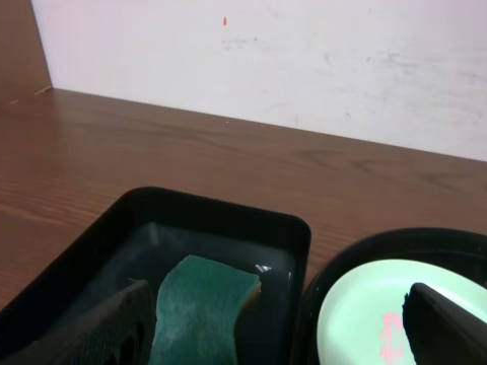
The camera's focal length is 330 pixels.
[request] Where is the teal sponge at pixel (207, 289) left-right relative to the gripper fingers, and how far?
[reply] 5.5 cm to the left
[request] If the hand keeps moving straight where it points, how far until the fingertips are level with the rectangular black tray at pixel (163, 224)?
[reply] 22.2 cm
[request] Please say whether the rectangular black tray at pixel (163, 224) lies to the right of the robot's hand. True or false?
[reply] false
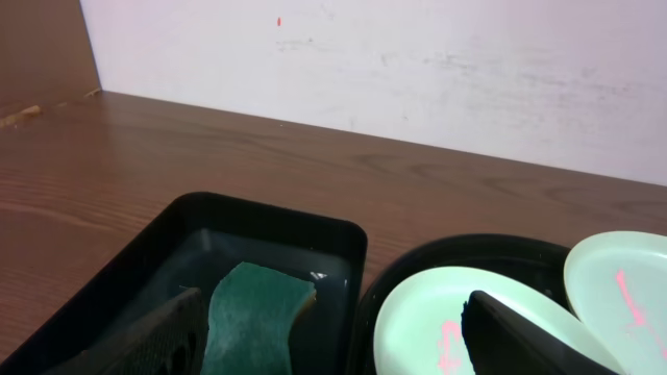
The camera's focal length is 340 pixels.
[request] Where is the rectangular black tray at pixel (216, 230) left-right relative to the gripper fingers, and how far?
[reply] 12.3 cm to the left
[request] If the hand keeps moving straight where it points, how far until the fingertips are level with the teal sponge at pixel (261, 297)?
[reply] 11.9 cm
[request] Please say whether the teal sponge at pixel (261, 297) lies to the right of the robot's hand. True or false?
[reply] false
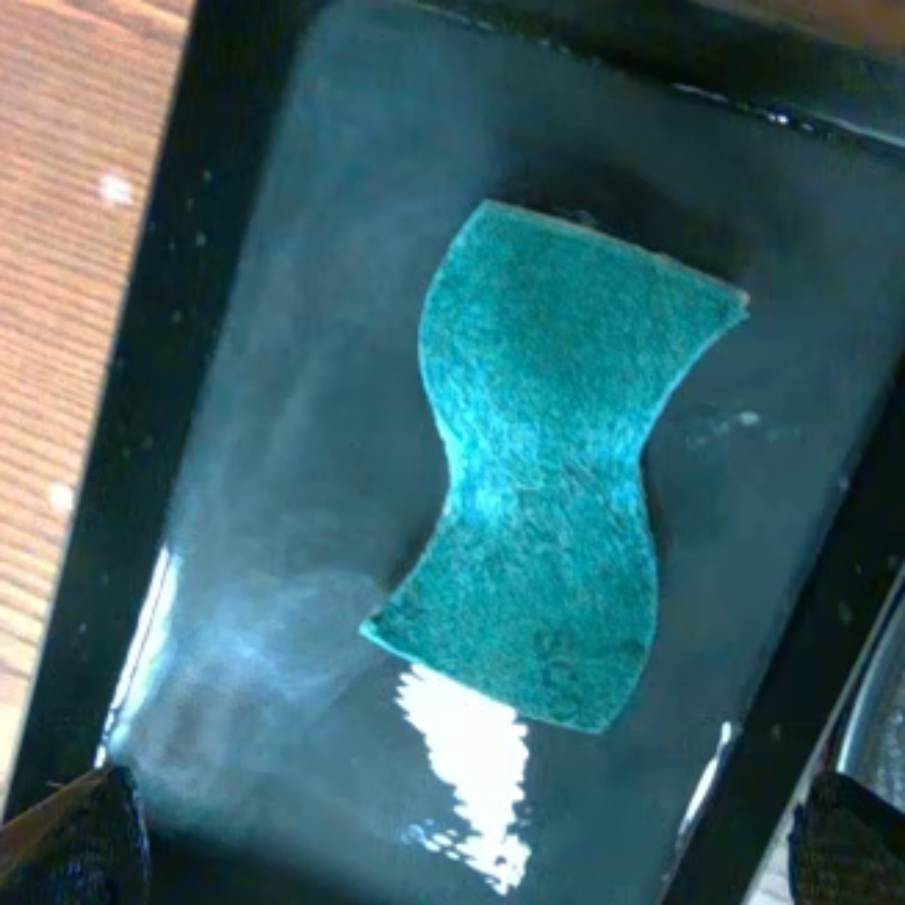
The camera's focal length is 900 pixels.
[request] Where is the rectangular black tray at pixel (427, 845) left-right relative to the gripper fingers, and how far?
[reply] 1.2 cm to the left
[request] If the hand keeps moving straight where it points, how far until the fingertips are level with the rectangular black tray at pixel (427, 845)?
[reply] 12.5 cm
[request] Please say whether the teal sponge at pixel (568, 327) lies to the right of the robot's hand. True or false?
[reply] true
